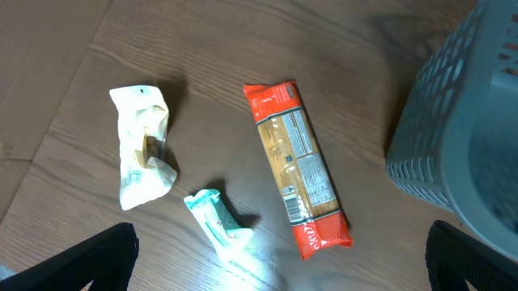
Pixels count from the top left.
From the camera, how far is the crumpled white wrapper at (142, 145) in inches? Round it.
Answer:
18
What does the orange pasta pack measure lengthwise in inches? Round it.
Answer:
11
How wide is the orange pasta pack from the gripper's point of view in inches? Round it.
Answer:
3
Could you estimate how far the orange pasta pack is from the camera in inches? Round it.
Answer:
17
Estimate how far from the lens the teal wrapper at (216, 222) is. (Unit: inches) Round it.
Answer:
17
